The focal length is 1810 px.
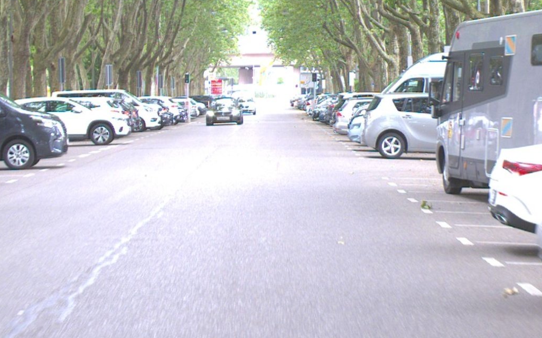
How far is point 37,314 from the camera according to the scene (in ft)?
42.6

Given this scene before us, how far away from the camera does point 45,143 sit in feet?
131

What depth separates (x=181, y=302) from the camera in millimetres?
13662

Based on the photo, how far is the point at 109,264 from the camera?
1684 cm

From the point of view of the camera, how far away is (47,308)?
13.2m

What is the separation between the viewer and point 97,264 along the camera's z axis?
665 inches

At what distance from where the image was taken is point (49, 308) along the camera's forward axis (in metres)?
13.1

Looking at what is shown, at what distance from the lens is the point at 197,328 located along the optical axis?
1212cm

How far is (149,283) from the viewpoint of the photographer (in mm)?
15083
